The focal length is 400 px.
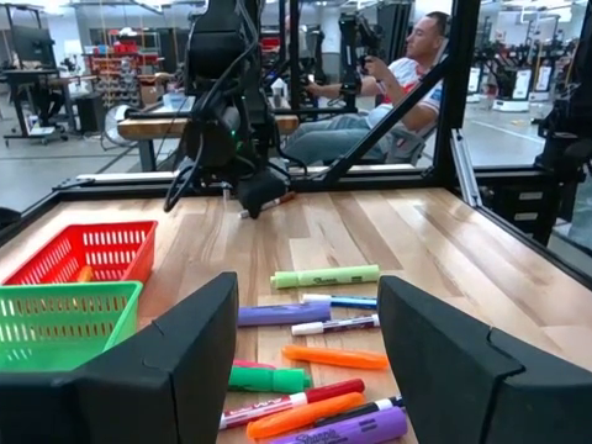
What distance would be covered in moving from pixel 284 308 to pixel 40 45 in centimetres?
512.9

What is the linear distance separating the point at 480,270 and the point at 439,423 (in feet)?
1.497

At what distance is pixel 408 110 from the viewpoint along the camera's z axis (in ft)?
2.376

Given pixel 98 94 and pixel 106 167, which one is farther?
pixel 98 94

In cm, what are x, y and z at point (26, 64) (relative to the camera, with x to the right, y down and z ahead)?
(-296.1, -172.7, 424.7)

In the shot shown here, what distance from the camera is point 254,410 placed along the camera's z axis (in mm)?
282

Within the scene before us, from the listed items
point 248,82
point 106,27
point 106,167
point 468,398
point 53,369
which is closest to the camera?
point 468,398

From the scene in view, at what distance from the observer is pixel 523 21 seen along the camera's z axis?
4.113 meters

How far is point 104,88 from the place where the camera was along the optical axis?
4337 millimetres

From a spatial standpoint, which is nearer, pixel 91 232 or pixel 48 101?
pixel 91 232

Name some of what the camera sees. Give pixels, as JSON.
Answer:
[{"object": "person", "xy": [401, 86]}]

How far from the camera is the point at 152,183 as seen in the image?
788 millimetres

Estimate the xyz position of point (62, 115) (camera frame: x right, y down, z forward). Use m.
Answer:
(-2.805, -1.279, 4.663)

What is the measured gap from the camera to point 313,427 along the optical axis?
0.272 metres

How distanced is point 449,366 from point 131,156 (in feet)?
14.300

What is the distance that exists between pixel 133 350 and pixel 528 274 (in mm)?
515

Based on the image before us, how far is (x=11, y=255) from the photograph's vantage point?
527mm

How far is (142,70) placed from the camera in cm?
429.1
